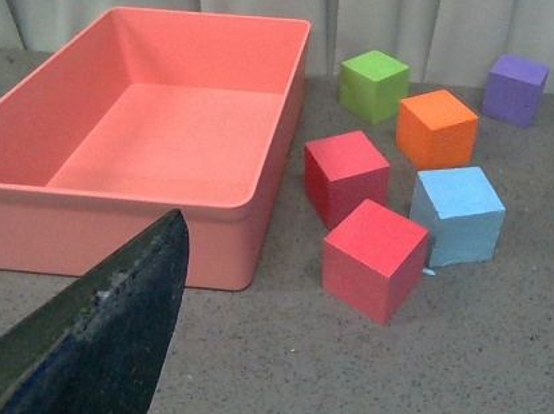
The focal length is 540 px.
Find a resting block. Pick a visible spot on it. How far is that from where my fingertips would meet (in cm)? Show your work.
Where the fingertips would meet: pixel (404, 245), depth ≈ 10.2 cm
Resting block: pixel (458, 206), depth ≈ 43.9 cm
Forward = object depth - fingertip depth = 43.9 - 10.2 = 33.7 cm
Right of the fingertips ≈ 7.4 cm
Down from the fingertips ≈ 3.9 cm
Total distance = √(forward² + right² + down²) = √(33.7² + 7.4² + 3.9²) = 34.7 cm
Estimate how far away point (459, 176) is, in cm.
47.1
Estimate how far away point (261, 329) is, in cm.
40.2
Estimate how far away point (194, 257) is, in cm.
40.1
